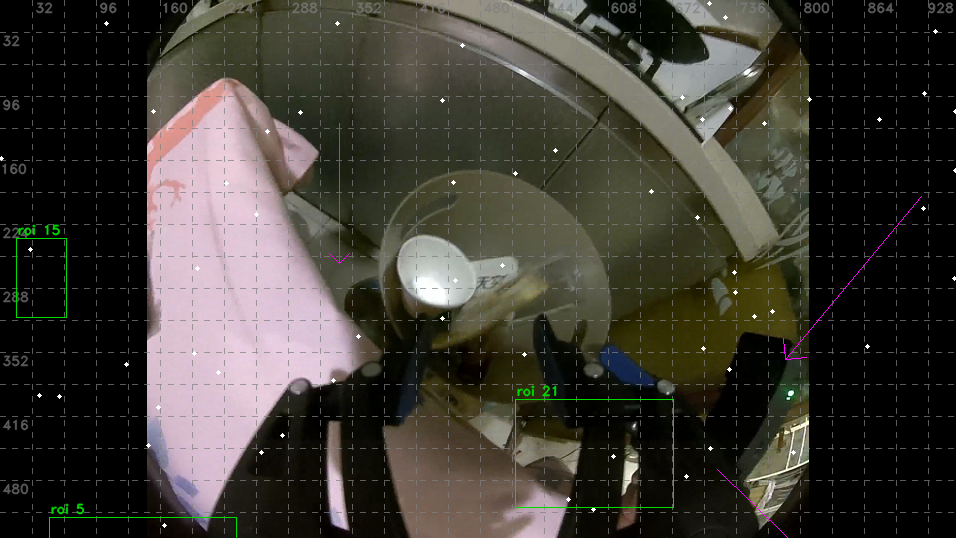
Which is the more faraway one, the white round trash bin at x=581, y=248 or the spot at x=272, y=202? the white round trash bin at x=581, y=248
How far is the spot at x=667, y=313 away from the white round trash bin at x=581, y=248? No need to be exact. 369 mm
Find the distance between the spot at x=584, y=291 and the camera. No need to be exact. 246 mm
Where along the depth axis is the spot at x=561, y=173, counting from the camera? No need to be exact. 341 mm
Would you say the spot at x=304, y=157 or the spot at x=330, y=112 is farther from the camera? the spot at x=330, y=112
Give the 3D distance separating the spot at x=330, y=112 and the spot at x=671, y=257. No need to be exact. 693 mm
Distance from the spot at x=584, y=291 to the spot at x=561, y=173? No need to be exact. 184 mm
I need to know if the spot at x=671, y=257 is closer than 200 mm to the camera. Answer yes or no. no
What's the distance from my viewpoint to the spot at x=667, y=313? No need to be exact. 440 mm
